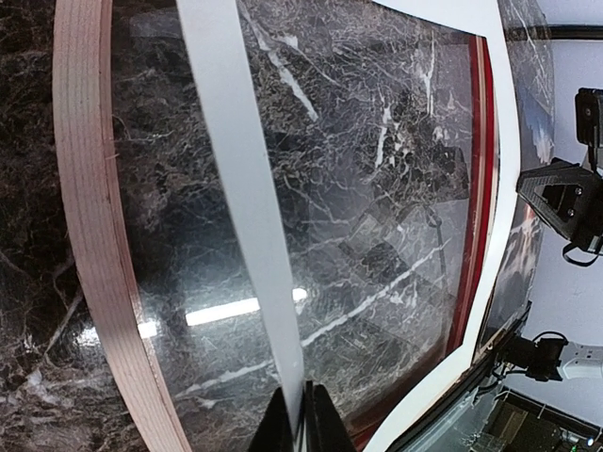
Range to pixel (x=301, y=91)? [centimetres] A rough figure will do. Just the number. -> 15
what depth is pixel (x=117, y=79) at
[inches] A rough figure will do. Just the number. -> 4
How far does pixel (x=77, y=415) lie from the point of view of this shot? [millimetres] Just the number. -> 108
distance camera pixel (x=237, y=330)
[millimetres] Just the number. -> 153
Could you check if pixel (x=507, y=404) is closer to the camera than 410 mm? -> No
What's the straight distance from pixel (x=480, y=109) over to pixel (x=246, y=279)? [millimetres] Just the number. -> 274
